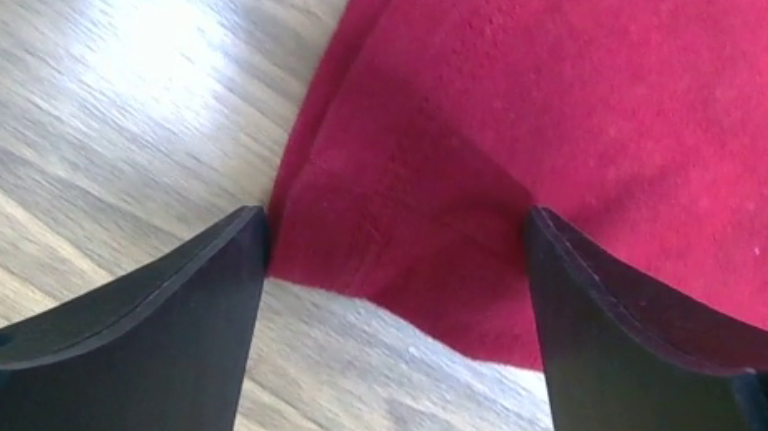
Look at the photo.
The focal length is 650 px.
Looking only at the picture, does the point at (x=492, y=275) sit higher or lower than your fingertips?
Lower.

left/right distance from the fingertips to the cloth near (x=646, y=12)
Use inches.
Right by 2.2 in.

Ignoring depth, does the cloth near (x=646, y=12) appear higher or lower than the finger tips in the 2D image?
Higher.

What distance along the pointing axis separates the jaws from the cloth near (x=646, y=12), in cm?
Roughly 3.5 cm.

